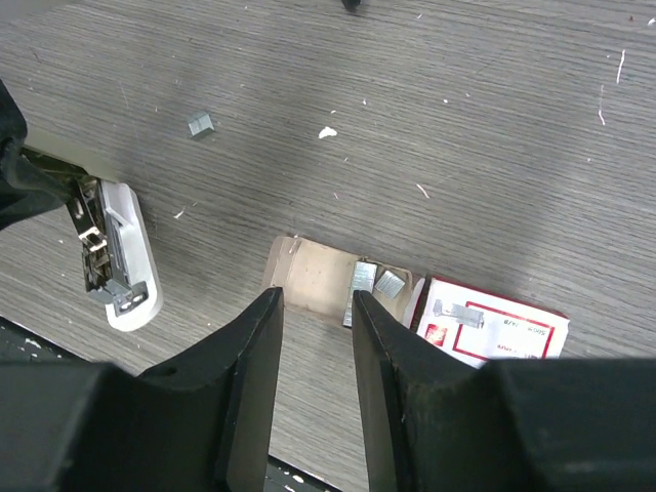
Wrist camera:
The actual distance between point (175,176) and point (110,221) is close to 5 cm.
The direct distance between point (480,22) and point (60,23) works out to 28 cm.
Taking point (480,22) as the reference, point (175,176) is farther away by 4 cm.
